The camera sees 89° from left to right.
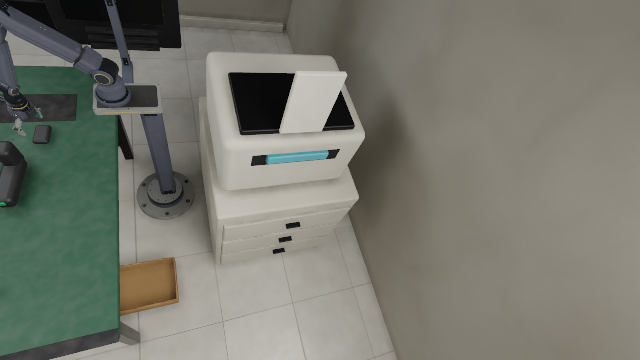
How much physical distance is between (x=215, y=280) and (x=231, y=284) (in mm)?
104

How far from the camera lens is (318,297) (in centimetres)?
221.4

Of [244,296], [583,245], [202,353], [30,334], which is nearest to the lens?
[583,245]

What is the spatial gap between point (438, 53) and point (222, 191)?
121.6cm

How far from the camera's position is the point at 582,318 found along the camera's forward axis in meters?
1.076

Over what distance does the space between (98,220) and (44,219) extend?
7.51 inches

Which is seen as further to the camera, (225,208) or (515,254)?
(225,208)

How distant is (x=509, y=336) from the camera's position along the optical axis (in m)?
1.342

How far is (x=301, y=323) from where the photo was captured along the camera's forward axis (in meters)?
2.102

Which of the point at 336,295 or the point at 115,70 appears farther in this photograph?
the point at 336,295

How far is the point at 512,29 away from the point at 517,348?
4.069ft

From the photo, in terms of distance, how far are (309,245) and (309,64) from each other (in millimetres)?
1222

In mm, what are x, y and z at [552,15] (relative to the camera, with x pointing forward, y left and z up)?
(1061, -758, 537)

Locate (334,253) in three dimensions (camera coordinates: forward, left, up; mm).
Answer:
(2406, -107, -544)

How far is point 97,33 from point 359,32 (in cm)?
152.8

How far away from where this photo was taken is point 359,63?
2200mm

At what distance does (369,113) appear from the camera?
215.1 cm

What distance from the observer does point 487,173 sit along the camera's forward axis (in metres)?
1.356

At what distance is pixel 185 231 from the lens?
218.3cm

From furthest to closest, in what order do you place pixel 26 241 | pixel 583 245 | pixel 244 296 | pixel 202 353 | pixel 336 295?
pixel 336 295, pixel 244 296, pixel 202 353, pixel 26 241, pixel 583 245

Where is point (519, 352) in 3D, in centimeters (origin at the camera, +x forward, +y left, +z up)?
(130.7, -80.1, -69.3)

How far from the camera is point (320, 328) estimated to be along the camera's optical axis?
211.9cm

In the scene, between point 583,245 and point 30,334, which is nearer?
point 583,245
